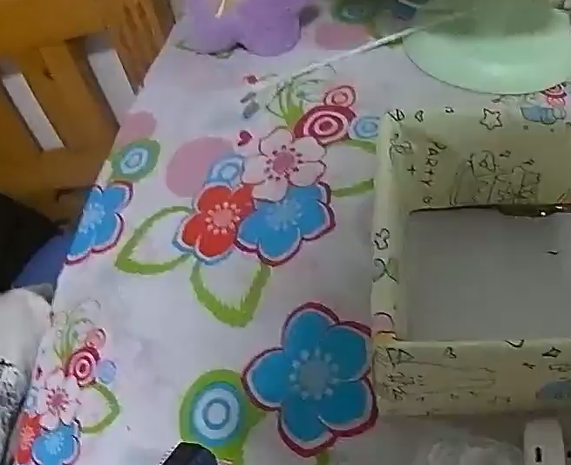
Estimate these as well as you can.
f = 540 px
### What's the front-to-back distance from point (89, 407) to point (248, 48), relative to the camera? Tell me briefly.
By about 19 centimeters.

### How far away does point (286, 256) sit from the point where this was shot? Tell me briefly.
38 centimeters.

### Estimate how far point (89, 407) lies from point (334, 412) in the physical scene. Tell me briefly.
17 centimeters

